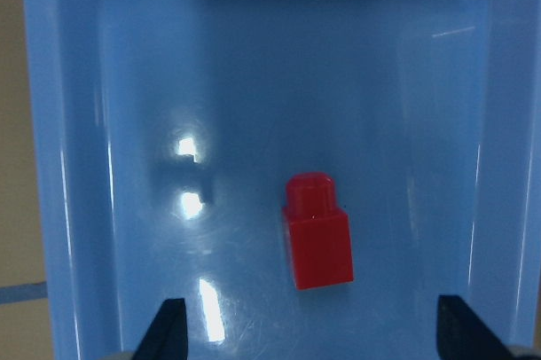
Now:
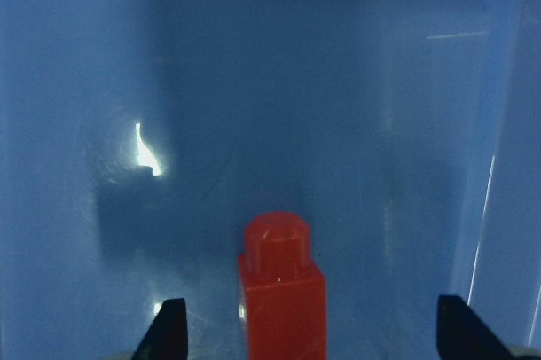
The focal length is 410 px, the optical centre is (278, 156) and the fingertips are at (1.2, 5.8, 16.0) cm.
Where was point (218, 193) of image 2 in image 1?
[264, 161]
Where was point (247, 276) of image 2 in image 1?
[289, 215]
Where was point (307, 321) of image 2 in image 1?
[336, 245]
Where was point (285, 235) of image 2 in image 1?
[314, 184]
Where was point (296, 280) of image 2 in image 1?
[325, 217]
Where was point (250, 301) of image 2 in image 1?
[292, 232]
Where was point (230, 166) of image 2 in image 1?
[272, 140]
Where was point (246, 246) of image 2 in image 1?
[287, 196]
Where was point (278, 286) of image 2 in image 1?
[311, 221]
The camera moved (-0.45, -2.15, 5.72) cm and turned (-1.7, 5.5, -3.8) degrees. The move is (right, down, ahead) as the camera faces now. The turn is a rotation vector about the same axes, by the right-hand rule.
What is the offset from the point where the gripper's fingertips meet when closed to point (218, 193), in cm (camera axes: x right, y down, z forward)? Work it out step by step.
Same point in image 1: (264, 161)
Lens distortion: small
Corrected for the turn = (264, 161) rotated by (1.7, -5.5, 3.8) degrees = (224, 147)
Shift in y = 147 - 193 = -46 px
Pixels from centre = 147 - 156 = -9 px
Depth = (focal length × move down - pixels from centre × move ahead) / shift = (410 × (-2.15) - (-9) × 5.72) / (-46) = (-881.5 - (-51.48)) / (-46) = -830.02 / (-46) = 18.0 cm
Right of the camera = (x - centre x) × depth / focal length = (218 - 278) × 18.0 / 410 = -2.6 cm
Down from the camera = (y - centre y) × depth / focal length = (193 - 156) × 18.0 / 410 = 1.6 cm
From the fingertips = (right, down, depth) - fingertips = (-2.6, 1.6, 18.0) - (1.2, 5.8, 16.0) = (-3.8, -4.2, 2.0) cm
Between the fingers? no
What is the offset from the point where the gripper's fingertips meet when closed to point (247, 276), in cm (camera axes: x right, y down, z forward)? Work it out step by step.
Same point in image 1: (289, 215)
Lens distortion: small
Corrected for the turn = (289, 215) rotated by (1.7, -5.5, 3.8) degrees = (246, 202)
Shift in y = 202 - 276 = -74 px
Pixels from centre = 202 - 156 = 46 px
Depth = (focal length × move down - pixels from centre × move ahead) / shift = (410 × (-2.15) - 46 × 5.72) / (-74) = (-881.5 - 263.12) / (-74) = -1144.62 / (-74) = 15.5 cm
Right of the camera = (x - centre x) × depth / focal length = (247 - 278) × 15.5 / 410 = -1.2 cm
Down from the camera = (y - centre y) × depth / focal length = (276 - 156) × 15.5 / 410 = 4.5 cm
From the fingertips = (right, down, depth) - fingertips = (-1.2, 4.5, 15.5) - (1.2, 5.8, 16.0) = (-2.4, -1.3, -0.5) cm
Between the fingers? maybe
